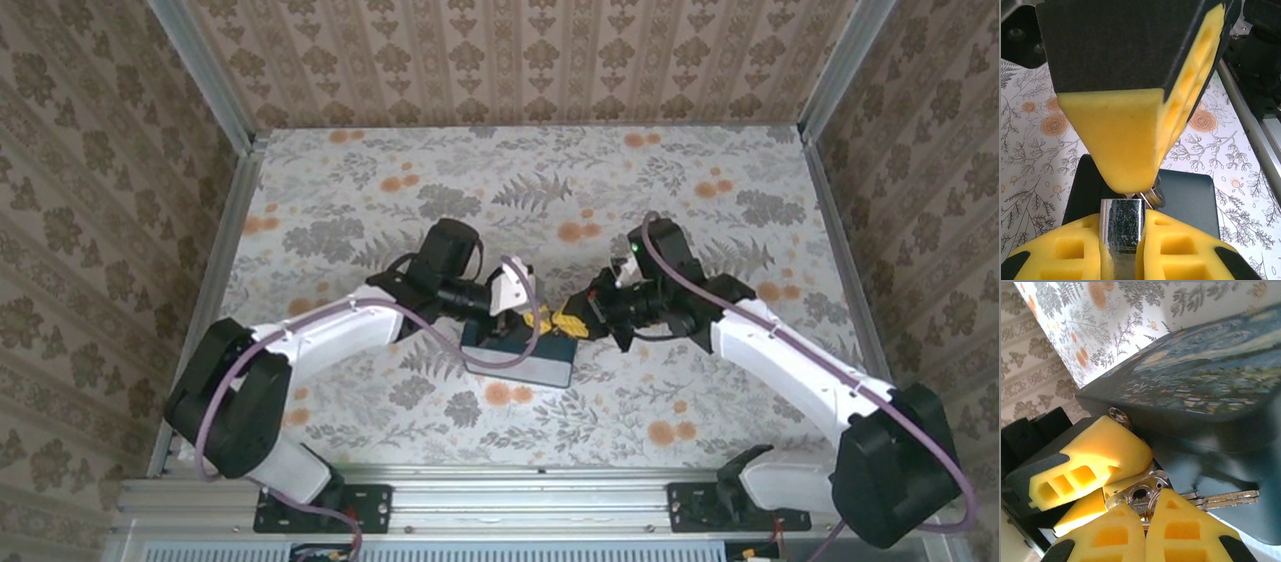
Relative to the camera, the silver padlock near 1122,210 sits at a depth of 7.3 cm.
